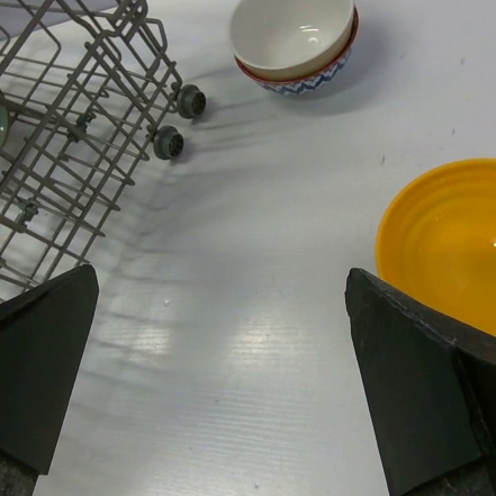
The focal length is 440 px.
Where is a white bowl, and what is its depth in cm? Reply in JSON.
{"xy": [290, 24], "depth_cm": 44.1}
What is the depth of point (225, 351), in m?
0.376
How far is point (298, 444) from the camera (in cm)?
32.9
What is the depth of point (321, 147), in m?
0.416
